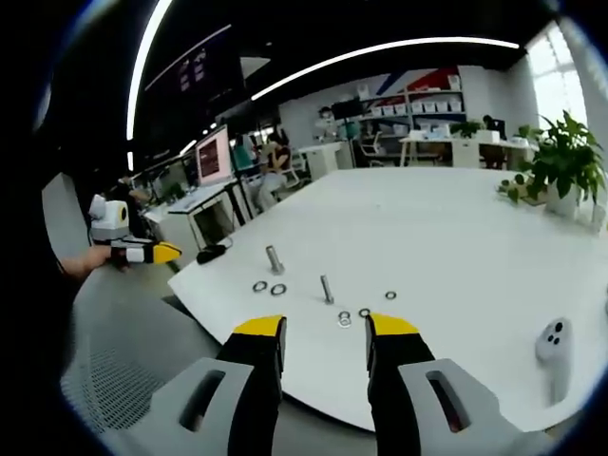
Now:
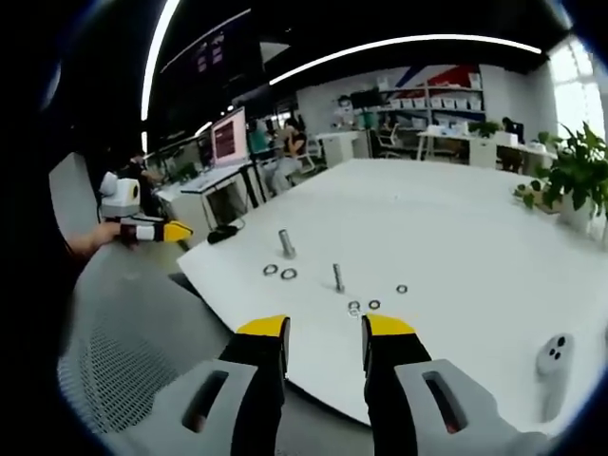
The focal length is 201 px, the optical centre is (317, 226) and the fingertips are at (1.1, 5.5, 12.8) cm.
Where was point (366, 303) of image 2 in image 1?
[356, 312]
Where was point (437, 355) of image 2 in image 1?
[439, 355]
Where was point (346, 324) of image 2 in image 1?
[337, 334]
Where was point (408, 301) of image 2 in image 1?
[398, 305]
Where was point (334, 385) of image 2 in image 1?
[332, 392]
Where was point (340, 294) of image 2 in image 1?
[330, 306]
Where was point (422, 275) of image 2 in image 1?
[410, 278]
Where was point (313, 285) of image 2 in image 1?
[303, 298]
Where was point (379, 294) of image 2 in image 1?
[368, 303]
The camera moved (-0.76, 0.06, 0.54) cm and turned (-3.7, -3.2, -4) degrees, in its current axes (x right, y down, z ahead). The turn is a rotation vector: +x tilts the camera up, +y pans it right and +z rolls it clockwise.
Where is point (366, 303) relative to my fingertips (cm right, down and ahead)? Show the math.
Same point in image 1: (356, 312)
Lens distortion: small
With the camera's turn undone = (356, 312) rotated by (3.7, 3.2, 4) degrees = (361, 301)
Parallax in x = 361 − 366 = -5 px, too small to triangulate
Depth ≈ 30.1 cm
Right of the camera ≈ 7.9 cm
Down from the camera ≈ 12.5 cm
From the fingertips = (right, down, depth) − fingertips = (7.9, 12.5, 30.1) − (1.1, 5.5, 12.8) = (6.8, 7.0, 17.3) cm
Between the fingers? no
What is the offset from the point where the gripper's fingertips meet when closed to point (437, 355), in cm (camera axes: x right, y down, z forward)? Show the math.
Same point in image 1: (439, 355)
Lens distortion: too large to triangulate
Depth ≈ 18.8 cm
Right of the camera ≈ 15.7 cm
Down from the camera ≈ 17.0 cm
From the fingertips = (right, down, depth) − fingertips = (15.7, 17.0, 18.8) − (1.1, 5.5, 12.8) = (14.6, 11.5, 6.0) cm
Between the fingers? no
